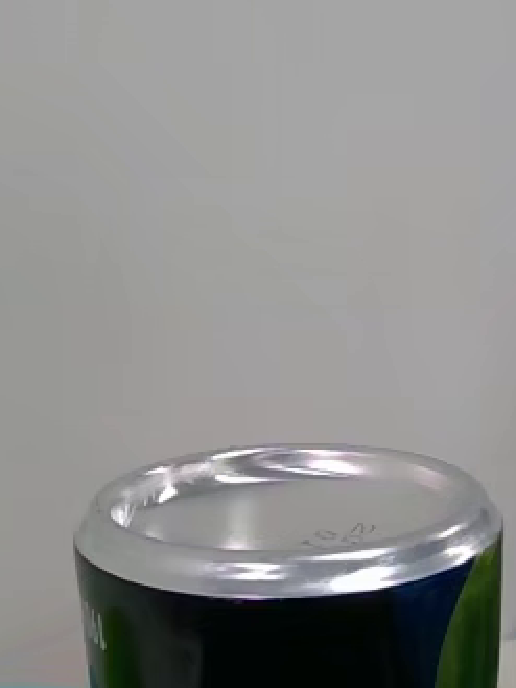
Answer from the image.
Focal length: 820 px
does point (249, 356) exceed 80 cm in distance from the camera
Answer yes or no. No.
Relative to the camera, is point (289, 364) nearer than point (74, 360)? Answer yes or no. No.
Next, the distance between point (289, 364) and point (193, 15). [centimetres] Approx. 21.0 cm.
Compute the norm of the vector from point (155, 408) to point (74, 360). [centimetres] Approx. 6.1 cm.
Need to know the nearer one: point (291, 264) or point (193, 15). Point (193, 15).
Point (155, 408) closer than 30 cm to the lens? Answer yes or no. No.
